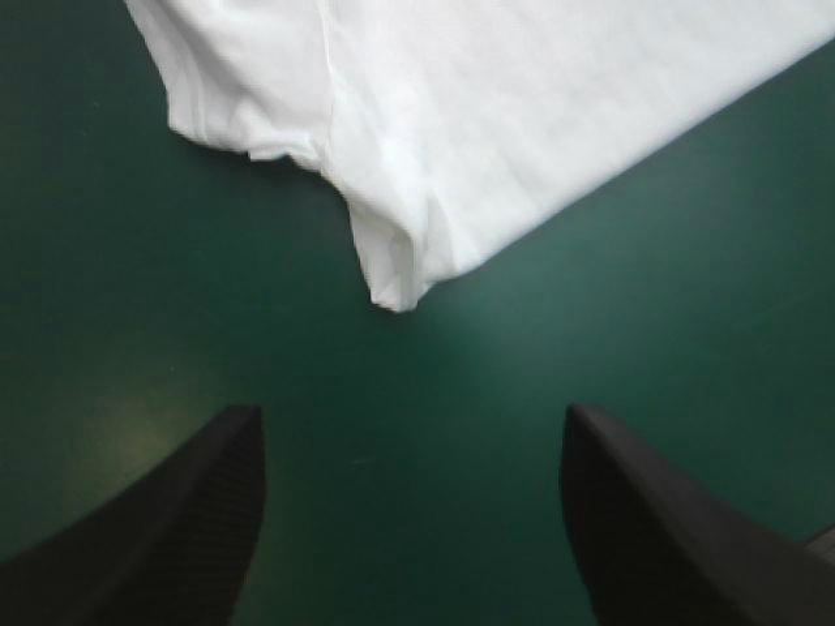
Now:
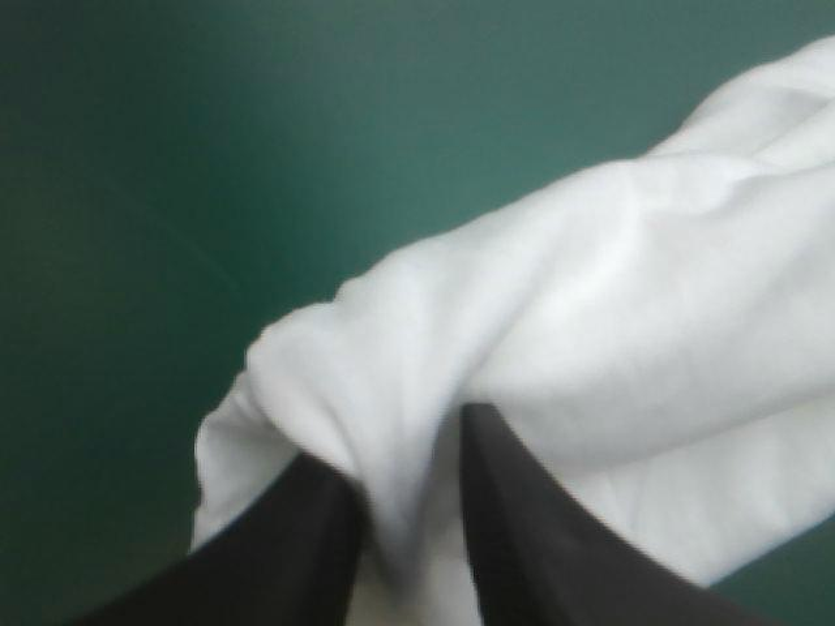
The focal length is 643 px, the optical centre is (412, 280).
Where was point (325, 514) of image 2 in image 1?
on the gripper
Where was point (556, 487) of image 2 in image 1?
on the gripper
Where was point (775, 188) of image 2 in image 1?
out of view
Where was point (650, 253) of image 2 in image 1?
out of view
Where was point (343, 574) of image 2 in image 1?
on the gripper
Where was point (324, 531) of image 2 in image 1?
on the gripper
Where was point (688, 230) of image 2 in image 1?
out of view
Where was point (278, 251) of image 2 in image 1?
out of view
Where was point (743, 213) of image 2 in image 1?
out of view
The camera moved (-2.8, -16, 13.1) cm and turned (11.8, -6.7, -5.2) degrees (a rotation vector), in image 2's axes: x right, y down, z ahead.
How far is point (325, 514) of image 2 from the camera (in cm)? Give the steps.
Match in image 1: it moves with the camera, so can't triangulate
Estimated depth ≈ 8.0 cm
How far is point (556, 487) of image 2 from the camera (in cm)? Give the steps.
Match in image 1: it moves with the camera, so can't triangulate
Estimated depth ≈ 8.8 cm
